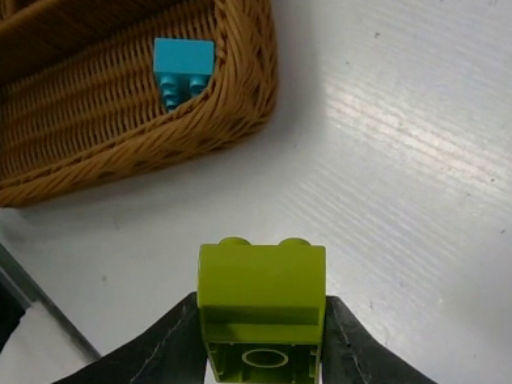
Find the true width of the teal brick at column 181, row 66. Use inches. approx. 1.2 inches
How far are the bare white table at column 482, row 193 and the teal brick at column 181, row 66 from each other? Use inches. approx. 6.7 inches
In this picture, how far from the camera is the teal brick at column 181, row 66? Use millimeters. approx. 271 millimeters
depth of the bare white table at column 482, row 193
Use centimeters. approx. 26.3 centimeters
